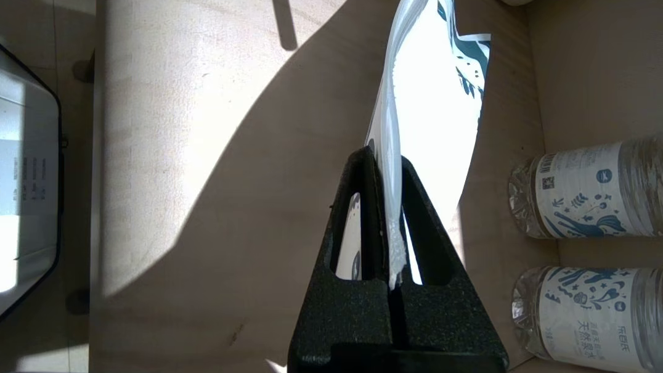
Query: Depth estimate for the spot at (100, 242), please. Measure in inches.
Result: 7 in
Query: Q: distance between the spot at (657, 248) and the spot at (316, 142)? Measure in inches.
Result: 11 in
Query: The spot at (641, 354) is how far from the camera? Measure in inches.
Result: 9 in
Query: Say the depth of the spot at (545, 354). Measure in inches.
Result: 11 in
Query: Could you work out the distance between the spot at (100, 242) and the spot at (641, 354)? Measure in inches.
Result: 12 in
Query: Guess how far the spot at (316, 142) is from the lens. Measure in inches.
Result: 8 in
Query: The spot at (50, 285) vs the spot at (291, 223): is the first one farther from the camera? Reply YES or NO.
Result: YES
